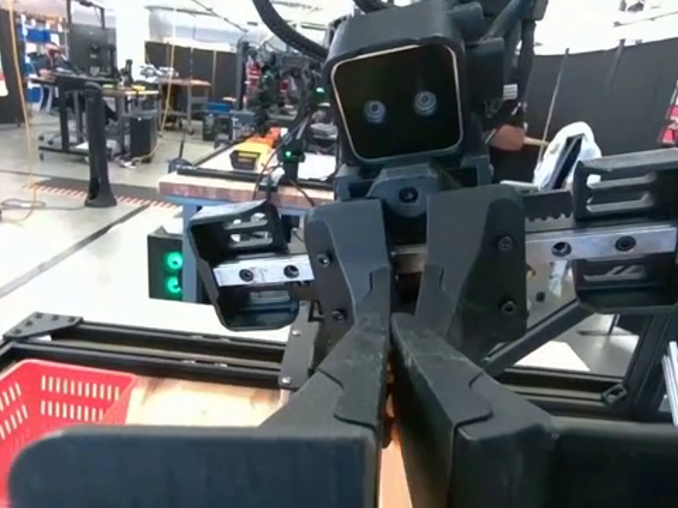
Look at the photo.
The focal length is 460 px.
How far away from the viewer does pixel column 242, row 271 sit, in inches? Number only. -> 7.7
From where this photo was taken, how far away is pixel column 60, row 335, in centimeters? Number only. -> 55.5
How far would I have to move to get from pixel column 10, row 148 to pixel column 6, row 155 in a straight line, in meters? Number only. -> 0.344
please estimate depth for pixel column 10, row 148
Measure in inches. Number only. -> 198.7
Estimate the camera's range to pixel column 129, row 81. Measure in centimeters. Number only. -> 445.4
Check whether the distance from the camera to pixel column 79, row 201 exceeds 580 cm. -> no
